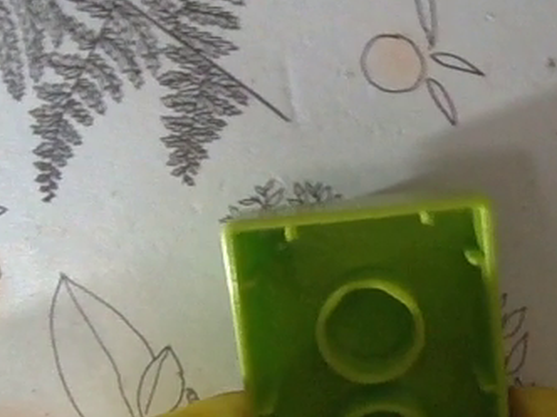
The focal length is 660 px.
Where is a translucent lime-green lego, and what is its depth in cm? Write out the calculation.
Position in the image: (368, 307)
Opposite edges: (252, 402), (504, 383)
Size in pixels = √((504 − 252)² + (402 − 383)²) = 253 px
Real size ≈ 3.2 cm
Distance from the camera = focal length × real size / size in pixels = 660 × 3.2 / 253 = 8.3 cm
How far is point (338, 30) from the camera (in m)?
0.088
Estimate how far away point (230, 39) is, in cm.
8.7
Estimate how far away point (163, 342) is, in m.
0.092
